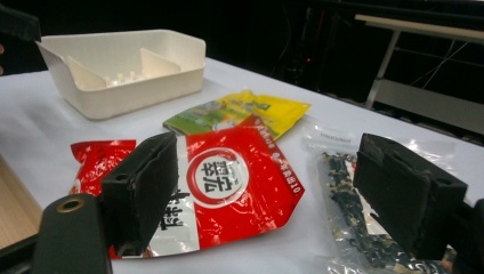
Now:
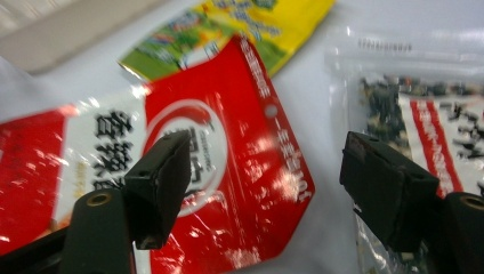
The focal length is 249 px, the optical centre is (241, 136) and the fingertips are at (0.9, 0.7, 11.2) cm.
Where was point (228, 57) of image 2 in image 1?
[246, 126]
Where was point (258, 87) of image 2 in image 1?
[267, 143]
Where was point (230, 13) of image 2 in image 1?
[241, 107]
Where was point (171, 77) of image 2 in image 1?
[207, 133]
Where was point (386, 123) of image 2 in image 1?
[339, 172]
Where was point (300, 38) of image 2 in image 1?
[286, 127]
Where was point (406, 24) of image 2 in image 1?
[347, 130]
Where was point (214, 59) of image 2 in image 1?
[237, 126]
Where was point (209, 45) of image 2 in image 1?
[230, 120]
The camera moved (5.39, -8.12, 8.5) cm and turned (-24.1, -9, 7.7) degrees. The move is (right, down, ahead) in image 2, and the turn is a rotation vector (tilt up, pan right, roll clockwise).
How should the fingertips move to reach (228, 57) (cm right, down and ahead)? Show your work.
In image 1: (246, 126)
Lens distortion: small
Without the rotation = (246, 126) rotated by (24.1, 9, -7.7) degrees = (280, 8)
Disparity in x = 280 − 228 = 52 px
Pixels from centre = 280 − 241 = 39 px
Depth = (focal length × move right − pixels from centre × move ahead) ÷ disparity = (249 × 5.39 − 39 × 8.5) ÷ 52 = (1342.11 − 331.5) ÷ 52 = 1010.61 ÷ 52 = 19.4 cm
Right of the camera = (x − centre x) × depth ÷ focal length = (228 − 241) × 19.4 ÷ 249 = -1.0 cm
Down from the camera = (y − centre y) × depth ÷ focal length = (57 − 136) × 19.4 ÷ 249 = -6.2 cm
Offset = (right, down, depth) − fingertips = (-1.0, -6.2, 19.4) − (0.9, 0.7, 11.2) = (-1.9, -6.9, 8.2) cm
Between the fingers? no
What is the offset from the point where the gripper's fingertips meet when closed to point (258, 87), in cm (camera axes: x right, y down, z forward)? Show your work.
In image 1: (267, 143)
Lens distortion: small
Without the rotation = (267, 143) rotated by (24.1, 9, -7.7) degrees = (305, 24)
Disparity in y = 24 − 87 = -63 px
Pixels from centre = 24 − 136 = -112 px
Depth = (focal length × move down − pixels from centre × move ahead) ÷ disparity = (249 × (-8.12) − (-112) × 8.5) ÷ (-63) = (-2021.88 − (-952)) ÷ (-63) = -1069.88 ÷ (-63) = 17.0 cm
Right of the camera = (x − centre x) × depth ÷ focal length = (258 − 241) × 17.0 ÷ 249 = 1.2 cm
Down from the camera = (y − centre y) × depth ÷ focal length = (87 − 136) × 17.0 ÷ 249 = -3.3 cm
Offset = (right, down, depth) − fingertips = (1.2, -3.3, 17.0) − (0.9, 0.7, 11.2) = (0.3, -4.0, 5.8) cm
Between the fingers? no
